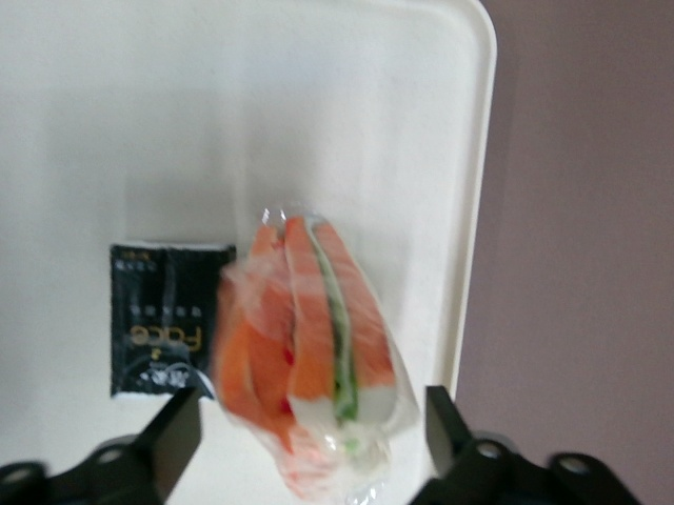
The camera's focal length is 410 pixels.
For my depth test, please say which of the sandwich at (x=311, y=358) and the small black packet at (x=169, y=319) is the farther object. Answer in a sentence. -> Between the sandwich at (x=311, y=358) and the small black packet at (x=169, y=319), the object deeper in the scene is the small black packet.
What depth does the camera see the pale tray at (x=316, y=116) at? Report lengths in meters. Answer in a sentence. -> In camera coordinates, the pale tray at (x=316, y=116) has a depth of 0.204 m.
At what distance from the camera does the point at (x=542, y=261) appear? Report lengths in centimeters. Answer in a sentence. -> The depth of the point at (x=542, y=261) is 22.4 cm.
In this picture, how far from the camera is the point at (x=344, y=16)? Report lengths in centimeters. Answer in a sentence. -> Seen from the camera, the point at (x=344, y=16) lies at a depth of 20.1 cm.
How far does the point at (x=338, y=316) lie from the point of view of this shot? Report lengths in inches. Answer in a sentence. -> The z-distance from the camera to the point at (x=338, y=316) is 6.1 in.
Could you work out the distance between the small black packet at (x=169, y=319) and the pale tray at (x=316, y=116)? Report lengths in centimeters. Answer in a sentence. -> The Euclidean distance from the small black packet at (x=169, y=319) to the pale tray at (x=316, y=116) measures 12.1 cm.
